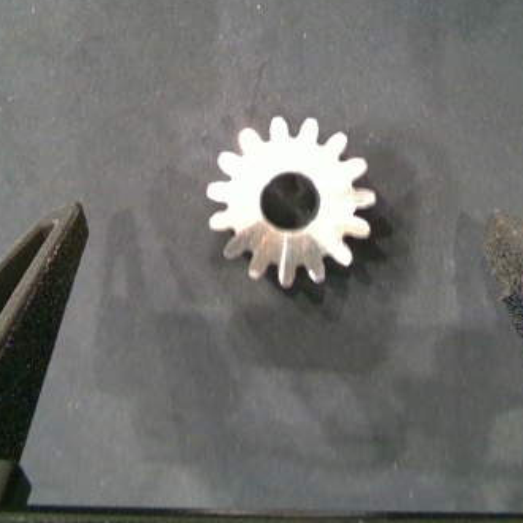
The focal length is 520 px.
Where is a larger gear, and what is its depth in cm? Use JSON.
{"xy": [286, 165], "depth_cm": 13.1}
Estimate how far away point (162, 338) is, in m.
0.16
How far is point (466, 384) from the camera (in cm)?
15.6
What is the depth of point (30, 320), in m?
0.09
